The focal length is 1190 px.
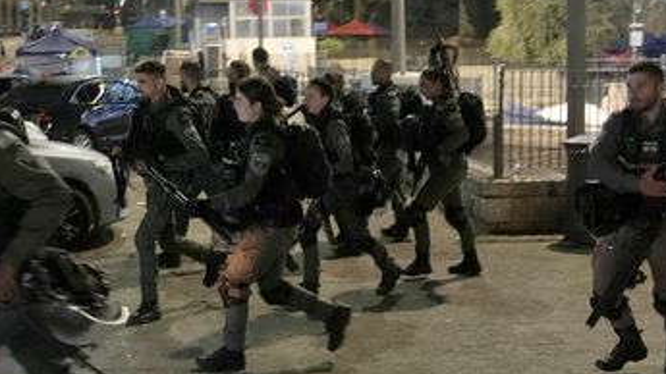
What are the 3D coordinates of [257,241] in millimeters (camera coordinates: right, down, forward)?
(-400, 292, 6299)

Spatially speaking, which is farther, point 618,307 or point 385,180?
point 385,180

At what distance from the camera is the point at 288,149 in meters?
6.34

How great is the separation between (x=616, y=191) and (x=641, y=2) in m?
39.2

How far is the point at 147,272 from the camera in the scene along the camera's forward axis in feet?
25.5

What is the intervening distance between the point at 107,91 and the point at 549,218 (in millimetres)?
10768

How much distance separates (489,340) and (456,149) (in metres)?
2.01

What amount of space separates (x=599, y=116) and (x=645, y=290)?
116 inches

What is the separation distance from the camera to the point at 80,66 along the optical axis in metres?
33.1

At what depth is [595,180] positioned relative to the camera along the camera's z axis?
248 inches

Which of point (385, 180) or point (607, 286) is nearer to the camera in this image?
point (607, 286)

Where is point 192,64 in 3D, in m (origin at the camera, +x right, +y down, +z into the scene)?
(-1.22, -1.06, 10.22)

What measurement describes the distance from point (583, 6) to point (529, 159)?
2042 mm

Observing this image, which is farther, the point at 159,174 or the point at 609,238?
the point at 159,174

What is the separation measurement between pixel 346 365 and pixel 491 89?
20.4ft

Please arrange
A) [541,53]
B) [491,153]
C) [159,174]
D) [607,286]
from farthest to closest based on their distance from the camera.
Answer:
[541,53] > [491,153] > [159,174] > [607,286]

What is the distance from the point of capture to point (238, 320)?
6503 mm

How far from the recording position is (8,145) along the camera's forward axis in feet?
13.5

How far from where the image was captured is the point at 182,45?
1695 inches

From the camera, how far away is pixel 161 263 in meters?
9.85

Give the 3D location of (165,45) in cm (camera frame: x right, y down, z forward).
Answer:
(-728, -615, 5128)

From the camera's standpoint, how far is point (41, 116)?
1810 cm

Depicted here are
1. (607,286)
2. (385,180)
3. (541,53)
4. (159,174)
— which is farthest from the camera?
(541,53)
